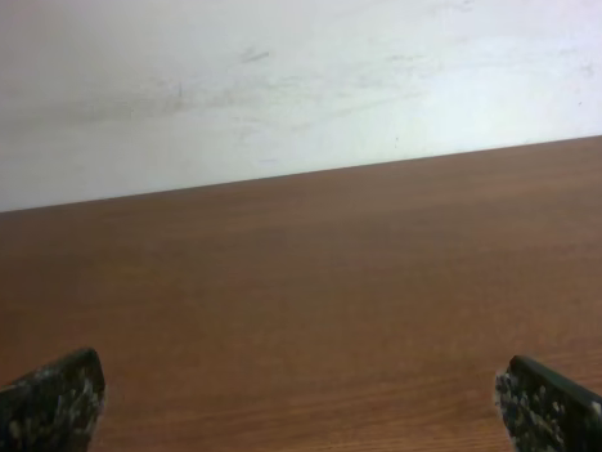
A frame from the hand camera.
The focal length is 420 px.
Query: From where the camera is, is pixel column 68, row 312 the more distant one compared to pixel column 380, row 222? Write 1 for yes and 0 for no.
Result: 0
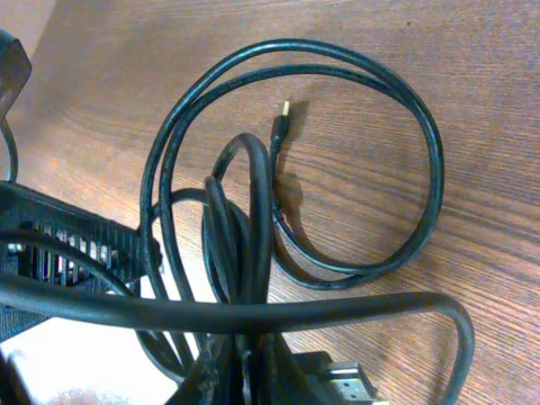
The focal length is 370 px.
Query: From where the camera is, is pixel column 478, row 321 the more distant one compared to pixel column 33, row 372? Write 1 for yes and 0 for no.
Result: 0
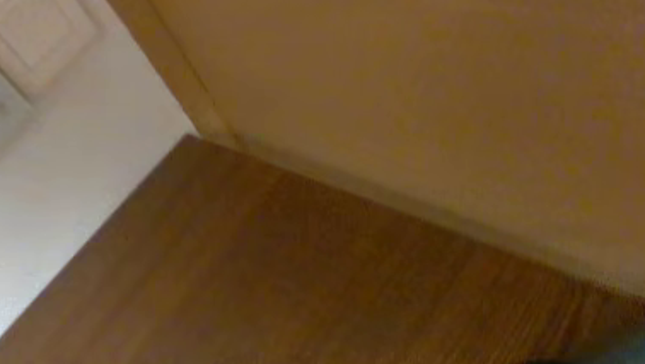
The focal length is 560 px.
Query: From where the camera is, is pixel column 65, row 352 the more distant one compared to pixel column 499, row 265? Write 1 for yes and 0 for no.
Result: 1
